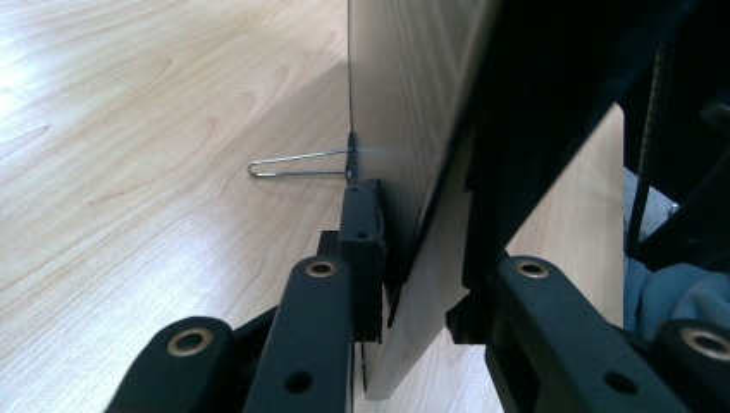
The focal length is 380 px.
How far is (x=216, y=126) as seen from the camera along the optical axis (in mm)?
265

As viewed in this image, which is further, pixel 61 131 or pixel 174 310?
pixel 61 131

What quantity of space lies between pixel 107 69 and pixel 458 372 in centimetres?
31.1

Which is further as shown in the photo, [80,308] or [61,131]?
[61,131]

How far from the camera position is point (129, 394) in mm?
50

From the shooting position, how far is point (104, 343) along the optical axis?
0.577ft

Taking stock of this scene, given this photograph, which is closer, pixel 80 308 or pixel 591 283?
pixel 80 308

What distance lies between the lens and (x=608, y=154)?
0.437m

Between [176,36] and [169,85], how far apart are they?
0.186 feet

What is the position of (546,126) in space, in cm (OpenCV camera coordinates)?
(2.2, -1.0, 4.5)

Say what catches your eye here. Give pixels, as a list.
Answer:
- wire stand (298, 164)

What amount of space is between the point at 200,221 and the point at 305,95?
144 millimetres

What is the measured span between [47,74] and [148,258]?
15.0cm

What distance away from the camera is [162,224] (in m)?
0.215

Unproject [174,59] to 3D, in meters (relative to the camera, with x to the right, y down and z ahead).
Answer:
(-0.147, -0.114, 0.286)

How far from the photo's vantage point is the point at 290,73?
1.059ft

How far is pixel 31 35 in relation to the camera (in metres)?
0.254

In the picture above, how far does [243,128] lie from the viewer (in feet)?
0.897
